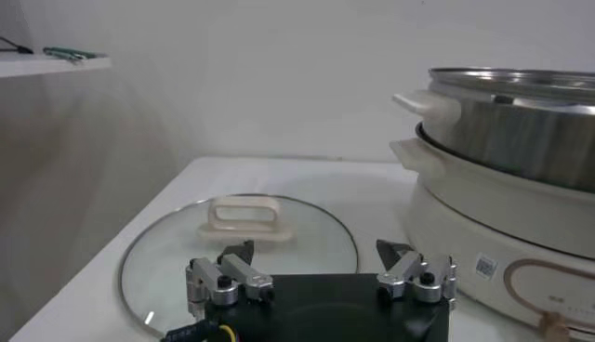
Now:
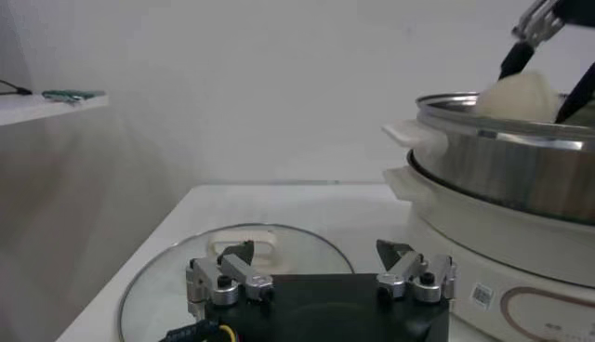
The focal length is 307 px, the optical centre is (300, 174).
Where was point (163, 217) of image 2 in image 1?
[164, 186]
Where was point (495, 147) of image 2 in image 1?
[510, 113]
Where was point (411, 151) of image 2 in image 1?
[420, 124]
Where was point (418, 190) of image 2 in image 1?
[426, 160]
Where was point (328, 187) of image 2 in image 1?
[331, 163]
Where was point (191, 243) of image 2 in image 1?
[191, 209]
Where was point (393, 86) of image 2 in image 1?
[403, 63]
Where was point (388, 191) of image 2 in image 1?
[391, 170]
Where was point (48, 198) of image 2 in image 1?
[49, 163]
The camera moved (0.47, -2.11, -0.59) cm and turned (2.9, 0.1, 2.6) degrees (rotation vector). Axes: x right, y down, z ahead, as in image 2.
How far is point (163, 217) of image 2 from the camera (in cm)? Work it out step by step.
Same point in image 1: (164, 186)
Lens distortion: small
With the camera's turn undone = (164, 186) rotated by (-2.9, -0.1, -2.6) degrees = (164, 208)
Parallax in y = 208 - 217 = -9 px, too small to triangulate
Estimated depth ≈ 74.9 cm
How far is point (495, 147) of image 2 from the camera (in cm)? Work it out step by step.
Same point in image 1: (510, 113)
Lens distortion: small
With the camera's turn undone = (510, 113) rotated by (-2.9, -0.1, -2.6) degrees = (505, 120)
Parallax in y = 120 - 147 = -27 px
Pixels from centre = 120 - 174 = -54 px
Depth = (focal length * move down - pixels from centre * move ahead) / parallax = (307 * (-2.11) - (-54) * (-0.59)) / (-27) = (-647.77 - 31.86) / (-27) = -679.63 / (-27) = 25.2 cm
